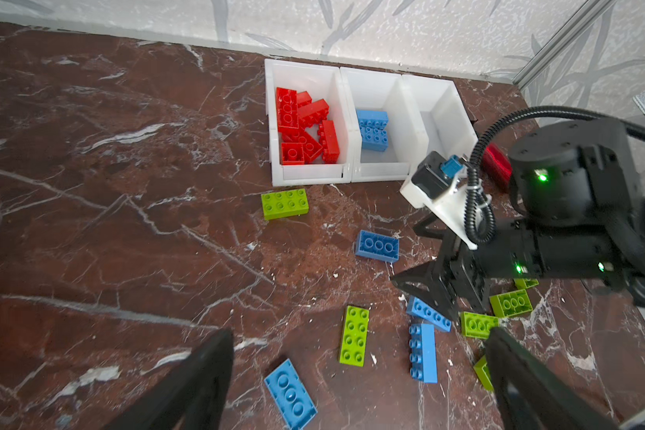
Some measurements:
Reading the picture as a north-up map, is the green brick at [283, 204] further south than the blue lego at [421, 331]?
No.
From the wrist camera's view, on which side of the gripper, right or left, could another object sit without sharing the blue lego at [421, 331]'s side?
Left.
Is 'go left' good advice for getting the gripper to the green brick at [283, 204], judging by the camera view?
Yes.
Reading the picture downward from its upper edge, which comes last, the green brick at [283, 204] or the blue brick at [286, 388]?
The blue brick.
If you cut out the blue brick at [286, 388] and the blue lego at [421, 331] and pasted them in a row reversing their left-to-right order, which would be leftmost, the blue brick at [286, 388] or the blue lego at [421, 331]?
The blue lego.
